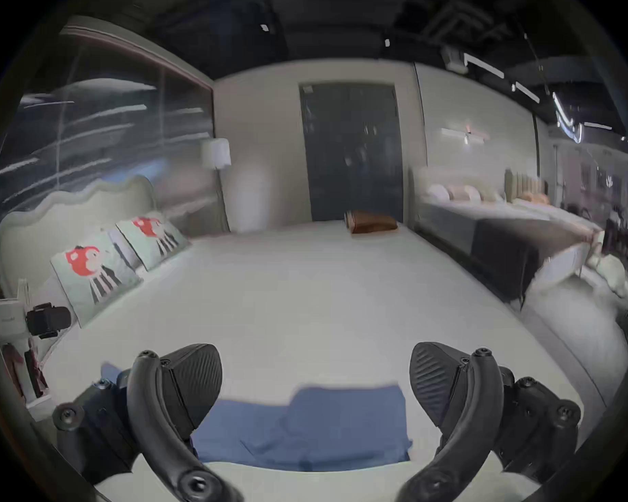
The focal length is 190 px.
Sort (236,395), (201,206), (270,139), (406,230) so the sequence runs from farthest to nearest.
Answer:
(270,139) → (201,206) → (406,230) → (236,395)

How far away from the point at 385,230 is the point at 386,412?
0.942 meters

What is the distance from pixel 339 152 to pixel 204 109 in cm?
219.6

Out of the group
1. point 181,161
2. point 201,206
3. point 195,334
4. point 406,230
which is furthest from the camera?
point 201,206

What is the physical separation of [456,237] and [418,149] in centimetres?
166.9

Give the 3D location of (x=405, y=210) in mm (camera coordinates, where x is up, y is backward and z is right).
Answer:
(656, -2861, 1477)

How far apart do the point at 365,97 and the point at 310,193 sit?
1743 mm

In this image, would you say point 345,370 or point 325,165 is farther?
point 325,165

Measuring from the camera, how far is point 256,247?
1.004 metres

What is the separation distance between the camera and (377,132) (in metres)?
2.440

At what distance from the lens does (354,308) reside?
0.472 meters

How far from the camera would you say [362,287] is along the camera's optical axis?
555 mm

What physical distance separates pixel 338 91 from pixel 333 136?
0.749m

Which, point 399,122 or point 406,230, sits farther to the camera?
point 399,122

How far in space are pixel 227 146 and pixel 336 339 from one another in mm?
2411

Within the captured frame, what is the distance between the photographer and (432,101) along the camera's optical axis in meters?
2.127

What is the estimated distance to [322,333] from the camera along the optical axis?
40.3 cm

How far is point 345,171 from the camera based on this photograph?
269.4 cm

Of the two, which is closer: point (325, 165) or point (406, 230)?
point (406, 230)

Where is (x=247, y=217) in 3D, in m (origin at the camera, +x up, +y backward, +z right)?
(0.536, -2.924, -1.041)

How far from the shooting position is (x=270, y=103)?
231.0 cm

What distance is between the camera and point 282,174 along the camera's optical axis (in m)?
2.706

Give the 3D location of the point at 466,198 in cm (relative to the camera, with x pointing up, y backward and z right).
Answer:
(75.3, -211.4, 213.4)
